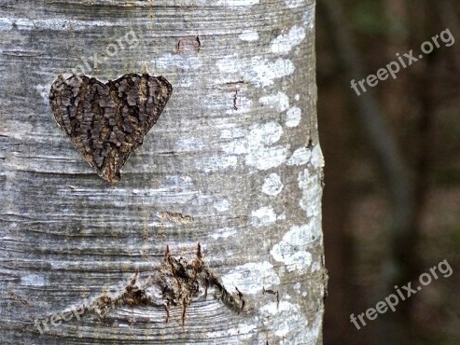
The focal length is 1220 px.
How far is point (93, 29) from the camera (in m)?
0.911
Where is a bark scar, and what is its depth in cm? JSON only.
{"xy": [173, 288], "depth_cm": 92.4}
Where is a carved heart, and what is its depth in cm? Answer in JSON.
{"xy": [108, 116], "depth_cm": 92.0}
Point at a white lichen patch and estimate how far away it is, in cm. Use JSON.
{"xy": [256, 145], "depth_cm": 95.0}
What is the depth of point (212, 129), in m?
0.931
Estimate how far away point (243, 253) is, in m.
0.945
